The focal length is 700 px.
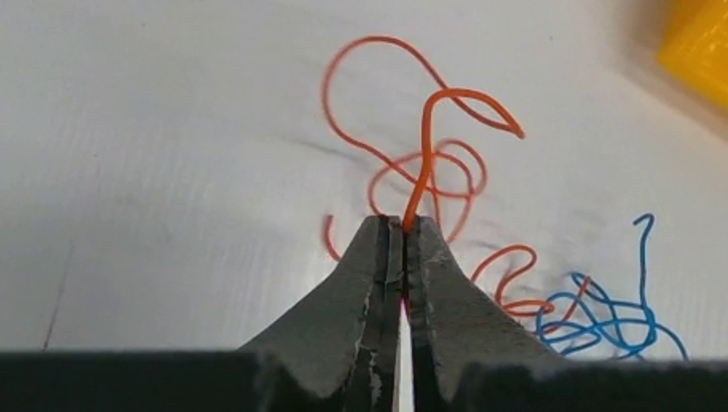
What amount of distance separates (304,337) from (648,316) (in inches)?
10.10

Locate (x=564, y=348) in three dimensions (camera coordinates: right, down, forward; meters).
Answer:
(0.085, 0.060, 0.293)

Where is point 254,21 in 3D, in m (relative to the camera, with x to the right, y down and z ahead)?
(-0.045, -0.076, 0.280)

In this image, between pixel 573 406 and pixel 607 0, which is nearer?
pixel 573 406

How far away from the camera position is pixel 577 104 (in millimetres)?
302

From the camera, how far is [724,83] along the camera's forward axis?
28.0cm

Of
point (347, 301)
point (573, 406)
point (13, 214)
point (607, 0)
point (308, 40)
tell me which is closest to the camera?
point (573, 406)

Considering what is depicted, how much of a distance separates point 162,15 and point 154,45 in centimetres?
1.3

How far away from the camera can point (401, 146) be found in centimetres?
28.7

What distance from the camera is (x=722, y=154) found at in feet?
1.032

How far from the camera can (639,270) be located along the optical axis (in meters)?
0.302

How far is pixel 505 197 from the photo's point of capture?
293 mm

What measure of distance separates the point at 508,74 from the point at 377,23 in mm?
62

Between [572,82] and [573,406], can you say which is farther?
[572,82]

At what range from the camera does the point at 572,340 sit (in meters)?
0.294

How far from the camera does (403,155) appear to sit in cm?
28.6

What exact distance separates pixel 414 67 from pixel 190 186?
0.104 meters

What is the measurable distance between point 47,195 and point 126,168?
2.9 cm

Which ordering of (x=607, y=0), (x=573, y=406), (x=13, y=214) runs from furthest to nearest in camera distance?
(x=607, y=0) → (x=13, y=214) → (x=573, y=406)

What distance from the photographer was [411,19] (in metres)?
0.292

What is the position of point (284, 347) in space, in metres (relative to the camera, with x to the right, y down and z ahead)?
(-0.009, 0.016, 0.079)

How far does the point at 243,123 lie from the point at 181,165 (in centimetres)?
2.9

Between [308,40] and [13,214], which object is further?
[308,40]
